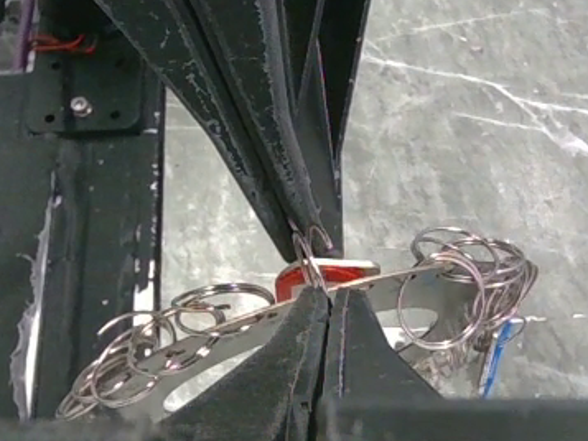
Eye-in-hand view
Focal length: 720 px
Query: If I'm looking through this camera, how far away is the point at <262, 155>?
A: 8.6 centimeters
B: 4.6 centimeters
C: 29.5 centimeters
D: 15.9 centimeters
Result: D: 15.9 centimeters
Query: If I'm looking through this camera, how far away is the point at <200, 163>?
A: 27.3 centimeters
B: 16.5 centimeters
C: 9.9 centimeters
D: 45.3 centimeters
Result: D: 45.3 centimeters
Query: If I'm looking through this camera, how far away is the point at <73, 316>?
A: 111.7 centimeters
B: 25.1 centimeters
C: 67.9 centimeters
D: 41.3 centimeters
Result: D: 41.3 centimeters
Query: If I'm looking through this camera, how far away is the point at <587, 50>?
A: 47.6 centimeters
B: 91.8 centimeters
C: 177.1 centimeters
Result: A: 47.6 centimeters
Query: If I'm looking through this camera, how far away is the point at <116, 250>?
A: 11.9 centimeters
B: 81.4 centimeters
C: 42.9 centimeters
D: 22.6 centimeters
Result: C: 42.9 centimeters
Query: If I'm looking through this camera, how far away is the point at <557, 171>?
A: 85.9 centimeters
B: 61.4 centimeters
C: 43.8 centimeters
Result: C: 43.8 centimeters
